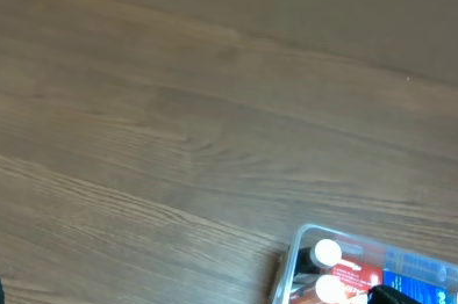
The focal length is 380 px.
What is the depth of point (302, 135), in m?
0.618
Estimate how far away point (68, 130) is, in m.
0.610
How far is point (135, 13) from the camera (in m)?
0.722
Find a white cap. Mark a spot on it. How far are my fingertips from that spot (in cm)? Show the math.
Where the fingertips would meet: at (179, 299), depth: about 9.5 cm
White cap: at (327, 251), depth: about 42.3 cm
Forward = object depth - fingertip depth = 42.3 - 9.5 = 32.8 cm
Right of the fingertips: about 16.3 cm
Down from the fingertips: about 6.2 cm
Total distance = sqrt(forward^2 + right^2 + down^2) = sqrt(32.8^2 + 16.3^2 + 6.2^2) = 37.1 cm
